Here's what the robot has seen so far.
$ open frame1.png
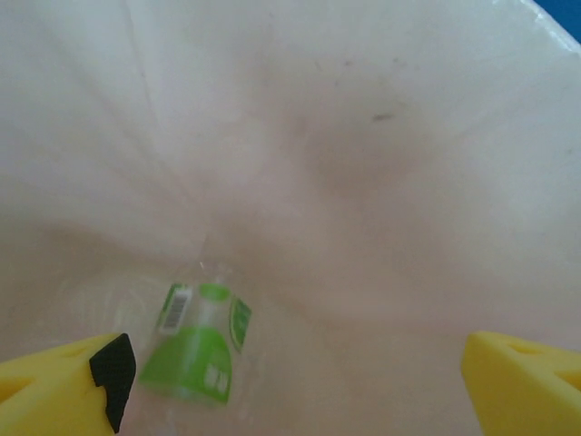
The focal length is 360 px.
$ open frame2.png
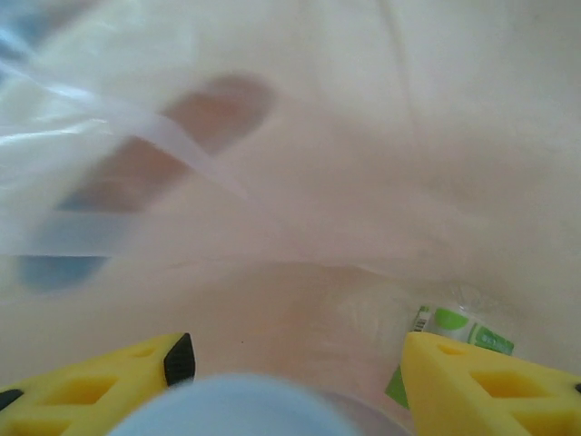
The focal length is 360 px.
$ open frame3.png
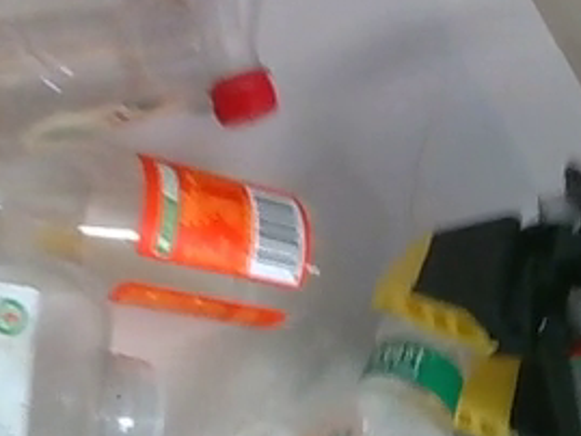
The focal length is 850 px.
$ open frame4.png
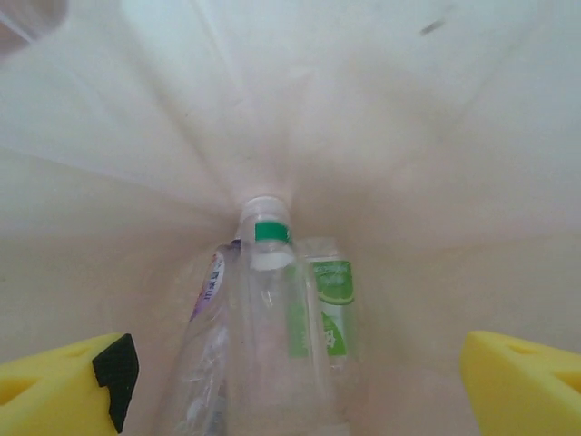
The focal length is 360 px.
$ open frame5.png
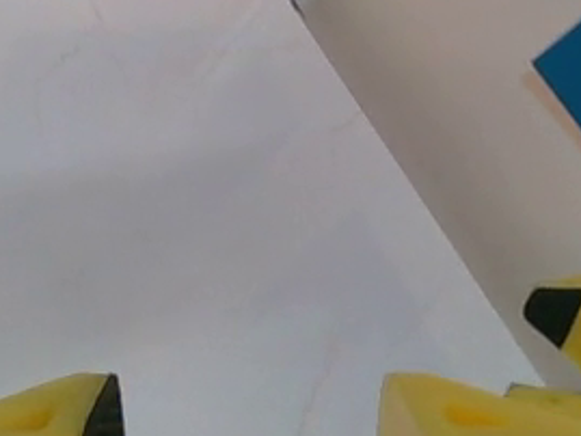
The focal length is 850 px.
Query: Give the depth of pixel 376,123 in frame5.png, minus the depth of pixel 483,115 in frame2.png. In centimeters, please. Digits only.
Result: 67.0
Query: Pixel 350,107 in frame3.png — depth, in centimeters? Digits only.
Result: 49.8
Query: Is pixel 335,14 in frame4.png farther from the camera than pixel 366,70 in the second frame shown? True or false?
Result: false
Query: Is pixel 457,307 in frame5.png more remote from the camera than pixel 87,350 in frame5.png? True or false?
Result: true
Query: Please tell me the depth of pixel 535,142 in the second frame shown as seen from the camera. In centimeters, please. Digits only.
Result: 19.8
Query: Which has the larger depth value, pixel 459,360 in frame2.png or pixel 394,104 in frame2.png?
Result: pixel 394,104 in frame2.png
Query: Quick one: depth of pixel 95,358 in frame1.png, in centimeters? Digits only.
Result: 7.8
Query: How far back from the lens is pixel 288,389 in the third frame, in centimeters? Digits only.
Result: 39.4
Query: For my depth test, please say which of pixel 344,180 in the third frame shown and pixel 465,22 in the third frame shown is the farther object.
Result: pixel 465,22 in the third frame shown
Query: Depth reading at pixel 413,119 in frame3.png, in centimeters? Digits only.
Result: 53.5
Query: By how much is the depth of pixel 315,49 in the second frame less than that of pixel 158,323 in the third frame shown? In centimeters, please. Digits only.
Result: 17.1
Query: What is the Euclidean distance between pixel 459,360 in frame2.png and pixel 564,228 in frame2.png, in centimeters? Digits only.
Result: 15.1
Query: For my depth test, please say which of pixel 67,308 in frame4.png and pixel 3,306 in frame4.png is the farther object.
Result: pixel 67,308 in frame4.png
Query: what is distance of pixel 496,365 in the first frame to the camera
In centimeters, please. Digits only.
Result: 7.8
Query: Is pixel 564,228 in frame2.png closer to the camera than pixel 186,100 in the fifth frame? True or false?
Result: true
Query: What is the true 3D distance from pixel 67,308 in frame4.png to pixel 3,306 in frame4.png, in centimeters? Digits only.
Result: 4.0
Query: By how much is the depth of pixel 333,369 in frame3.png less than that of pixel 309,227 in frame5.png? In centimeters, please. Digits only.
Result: 23.4
